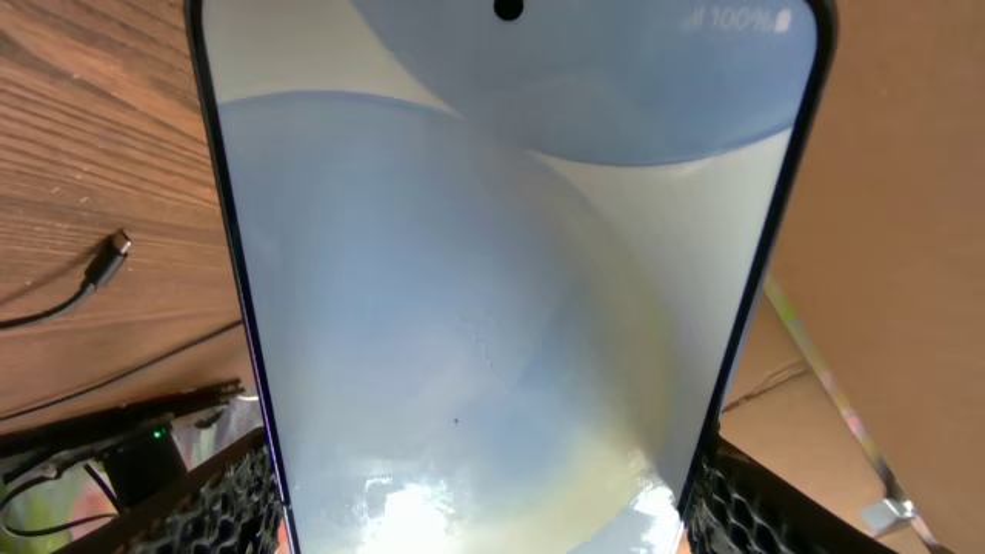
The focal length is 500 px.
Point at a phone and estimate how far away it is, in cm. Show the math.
Pixel: (508, 162)
Opposite edges: (237, 277), (761, 277)
Size in pixels = 761 - 237 = 524 px
Actual size ≈ 7.6 cm
Distance from the camera = focal length · actual size / size in pixels = 500 · 7.6 / 524 = 7.3 cm
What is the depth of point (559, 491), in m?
0.089
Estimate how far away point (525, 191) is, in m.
0.068
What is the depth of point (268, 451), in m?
0.085
